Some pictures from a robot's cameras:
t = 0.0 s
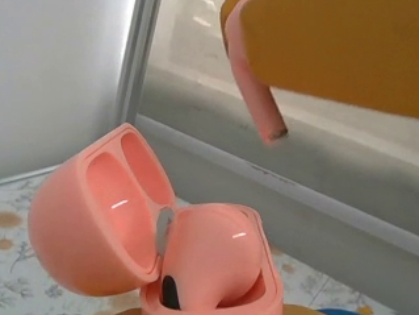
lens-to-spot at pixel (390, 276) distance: 78.3 cm
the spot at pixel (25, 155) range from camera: 81.0 cm
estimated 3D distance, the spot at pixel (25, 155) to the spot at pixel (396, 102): 79.3 cm
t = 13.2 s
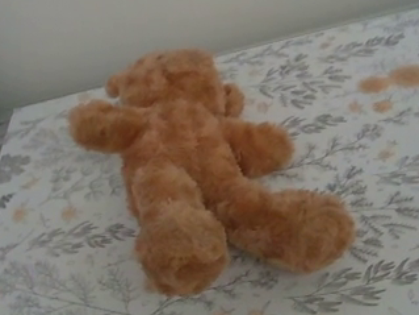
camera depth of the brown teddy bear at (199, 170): 43.2 cm
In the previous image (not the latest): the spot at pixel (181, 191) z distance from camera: 95.1 cm
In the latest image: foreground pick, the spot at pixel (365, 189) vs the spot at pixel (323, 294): The spot at pixel (323, 294)
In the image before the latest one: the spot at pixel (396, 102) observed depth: 8.5 cm
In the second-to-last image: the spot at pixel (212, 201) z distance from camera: 92.4 cm
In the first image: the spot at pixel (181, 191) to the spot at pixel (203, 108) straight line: 15.9 cm
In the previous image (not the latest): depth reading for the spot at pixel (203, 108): 90.7 cm
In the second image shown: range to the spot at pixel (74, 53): 71.8 cm
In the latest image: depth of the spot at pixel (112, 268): 46.4 cm
